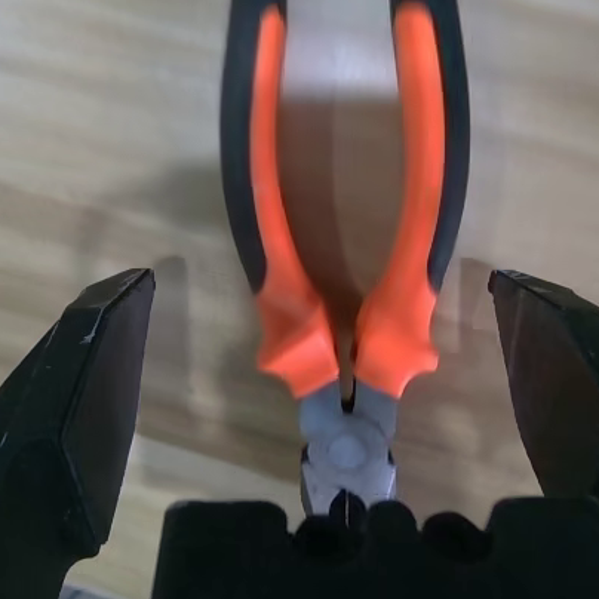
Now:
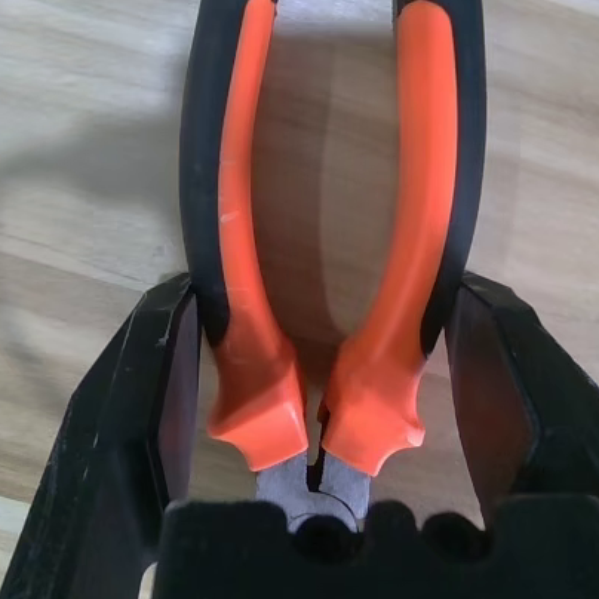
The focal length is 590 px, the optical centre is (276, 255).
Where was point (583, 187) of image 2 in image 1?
[590, 160]
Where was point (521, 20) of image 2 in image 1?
[532, 21]
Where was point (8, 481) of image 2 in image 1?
hidden
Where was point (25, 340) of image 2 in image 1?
hidden
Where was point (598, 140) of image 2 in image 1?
out of view
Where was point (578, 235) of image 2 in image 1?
[588, 201]
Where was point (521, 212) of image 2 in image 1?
[536, 182]
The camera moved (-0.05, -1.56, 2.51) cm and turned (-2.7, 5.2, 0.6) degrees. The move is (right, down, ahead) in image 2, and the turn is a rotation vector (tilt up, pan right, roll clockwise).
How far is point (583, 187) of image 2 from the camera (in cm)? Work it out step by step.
Same point in image 1: (590, 160)
Lens distortion: small
Corrected for the turn = (590, 160) rotated by (2.7, -5.2, -0.6) degrees = (526, 133)
Shift in x = 526 - 583 = -57 px
Pixels from centre = 526 - 276 = 250 px
Depth = (focal length × move right - pixels from centre × move ahead) / shift = (590 × (-0.05) - 250 × 2.51) / (-57) = (-29.5 - 627.5) / (-57) = -657 / (-57) = 11.5 cm
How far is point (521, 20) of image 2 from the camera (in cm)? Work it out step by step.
Same point in image 1: (532, 21)
Lens distortion: small
Corrected for the turn = (532, 21) rotated by (2.7, -5.2, -0.6) degrees = (472, -5)
Shift in x = 472 - 521 = -49 px
Pixels from centre = 472 - 276 = 196 px
Depth = (focal length × move right - pixels from centre × move ahead) / shift = (590 × (-0.05) - 196 × 2.51) / (-49) = (-29.5 - 491.96) / (-49) = -521.46 / (-49) = 10.6 cm
